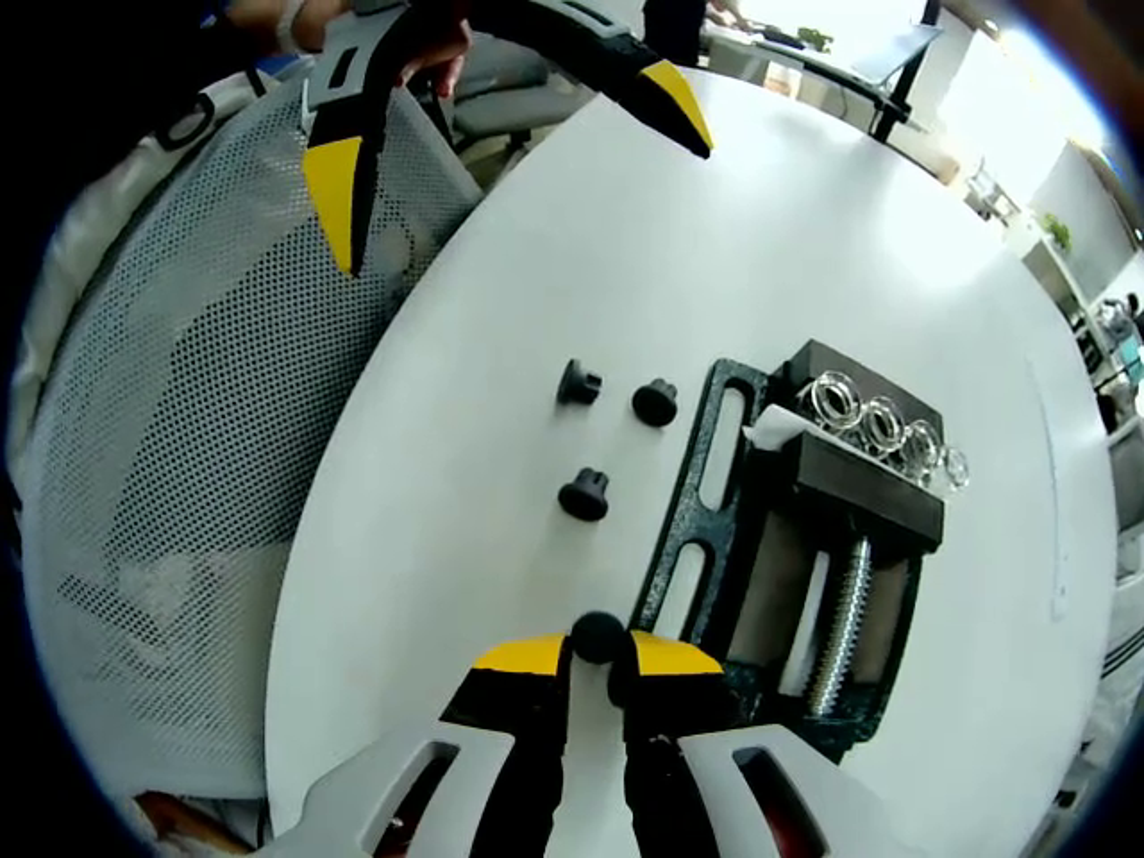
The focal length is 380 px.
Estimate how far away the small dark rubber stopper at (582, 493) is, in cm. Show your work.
Real span ≈ 1.9 cm
Opposite edges: (582, 469), (582, 519)
Span in pixels = 519 - 469 = 50 px
Distance from the camera = focal length × real span / span in pixels = 380 × 1.9 / 50 = 14.4 cm
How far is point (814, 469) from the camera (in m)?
0.106
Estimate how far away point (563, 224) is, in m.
0.198
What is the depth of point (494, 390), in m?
0.162
